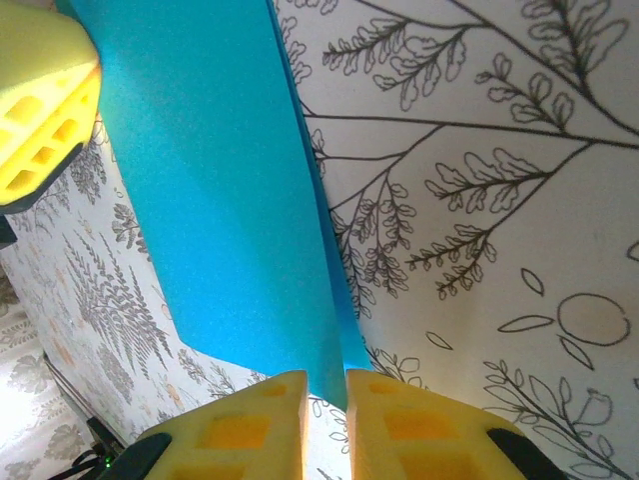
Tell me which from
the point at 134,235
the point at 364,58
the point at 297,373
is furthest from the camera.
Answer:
the point at 134,235

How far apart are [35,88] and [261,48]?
7.4 centimetres

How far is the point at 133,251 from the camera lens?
173 millimetres

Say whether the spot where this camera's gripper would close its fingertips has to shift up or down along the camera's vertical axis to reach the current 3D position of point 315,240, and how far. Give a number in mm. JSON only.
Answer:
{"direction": "up", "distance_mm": 35}

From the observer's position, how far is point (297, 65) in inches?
2.98

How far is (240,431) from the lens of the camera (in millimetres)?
71

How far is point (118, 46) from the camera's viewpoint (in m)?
0.11

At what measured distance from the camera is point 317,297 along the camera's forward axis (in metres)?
0.10

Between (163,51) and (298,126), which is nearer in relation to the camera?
(298,126)

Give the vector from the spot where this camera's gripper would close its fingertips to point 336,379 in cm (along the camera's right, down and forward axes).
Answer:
(0.3, 0.1, 0.8)

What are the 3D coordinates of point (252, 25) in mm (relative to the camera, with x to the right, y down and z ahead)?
(-14, -43, 78)

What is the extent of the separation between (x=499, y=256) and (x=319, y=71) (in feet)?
0.15

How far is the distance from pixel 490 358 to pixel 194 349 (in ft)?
0.43

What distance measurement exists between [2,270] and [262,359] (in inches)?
25.30

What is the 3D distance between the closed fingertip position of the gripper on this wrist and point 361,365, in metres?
0.01

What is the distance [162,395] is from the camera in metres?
0.23

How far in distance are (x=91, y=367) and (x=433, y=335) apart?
380 millimetres

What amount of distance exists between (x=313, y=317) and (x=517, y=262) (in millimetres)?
53

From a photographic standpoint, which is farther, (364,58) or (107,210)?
(107,210)

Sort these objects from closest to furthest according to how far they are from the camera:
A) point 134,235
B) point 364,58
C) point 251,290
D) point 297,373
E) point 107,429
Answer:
point 364,58, point 297,373, point 251,290, point 134,235, point 107,429

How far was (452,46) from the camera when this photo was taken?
0.06 m

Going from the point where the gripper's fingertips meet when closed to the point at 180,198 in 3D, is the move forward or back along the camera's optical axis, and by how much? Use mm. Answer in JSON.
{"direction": "forward", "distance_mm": 29}

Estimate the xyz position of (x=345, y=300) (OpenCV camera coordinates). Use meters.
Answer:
(0.005, 0.014, 0.090)

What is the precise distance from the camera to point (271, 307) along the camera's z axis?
0.361ft

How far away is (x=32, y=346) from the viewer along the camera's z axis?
0.61m

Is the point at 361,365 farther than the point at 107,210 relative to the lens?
No

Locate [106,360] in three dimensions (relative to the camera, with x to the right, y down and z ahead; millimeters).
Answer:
(-169, 94, 302)
